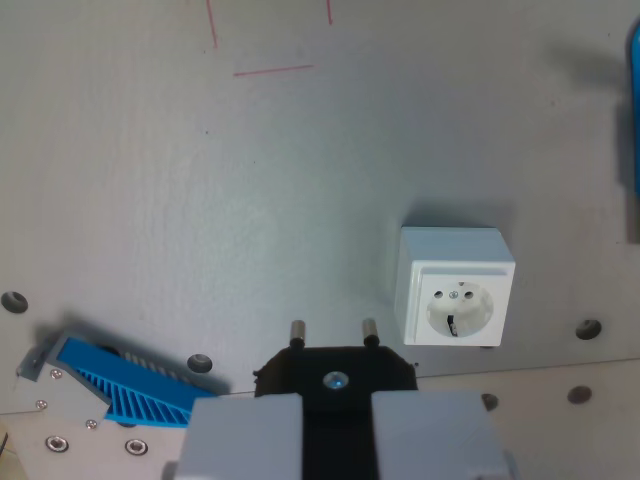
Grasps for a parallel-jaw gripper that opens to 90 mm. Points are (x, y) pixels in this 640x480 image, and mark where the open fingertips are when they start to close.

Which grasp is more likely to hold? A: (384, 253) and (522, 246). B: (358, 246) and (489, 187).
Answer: A

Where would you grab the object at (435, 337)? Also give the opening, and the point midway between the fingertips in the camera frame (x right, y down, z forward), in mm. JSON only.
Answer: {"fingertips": [[385, 321], [513, 284]], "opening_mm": 86, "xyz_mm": [82, 37, 398]}

